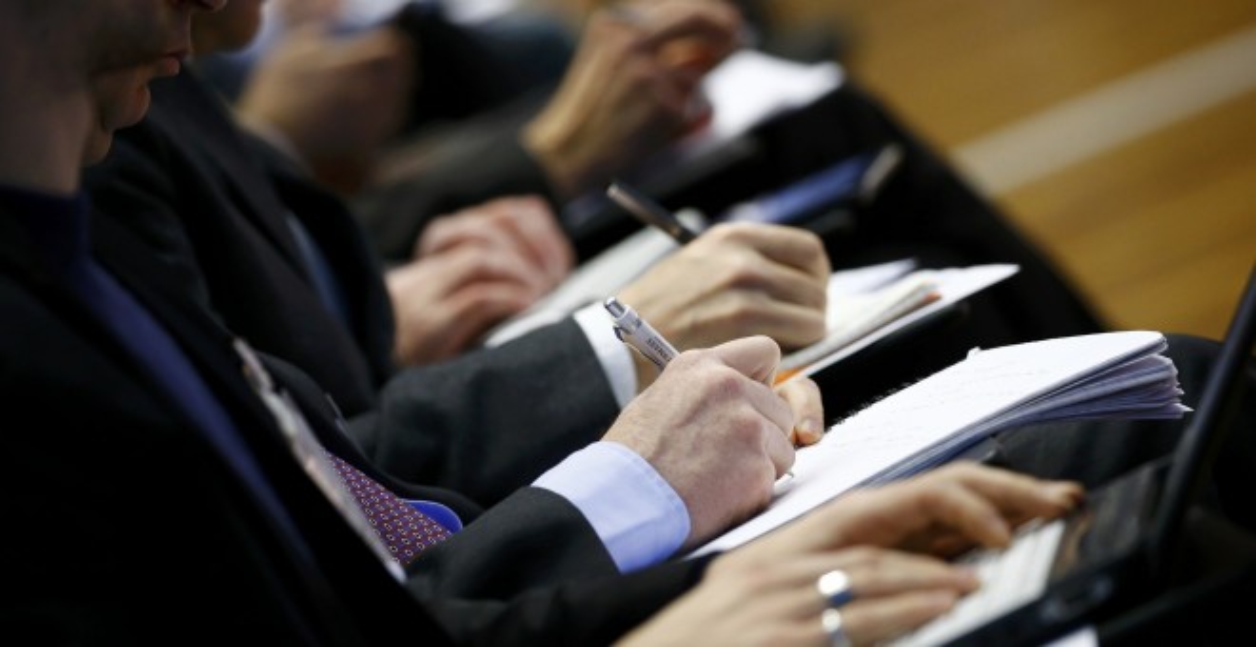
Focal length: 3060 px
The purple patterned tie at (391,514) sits 1.56 metres from the camera.
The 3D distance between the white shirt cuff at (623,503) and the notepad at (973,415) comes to 0.18 metres.
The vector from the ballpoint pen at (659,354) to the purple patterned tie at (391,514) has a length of 0.18 metres.
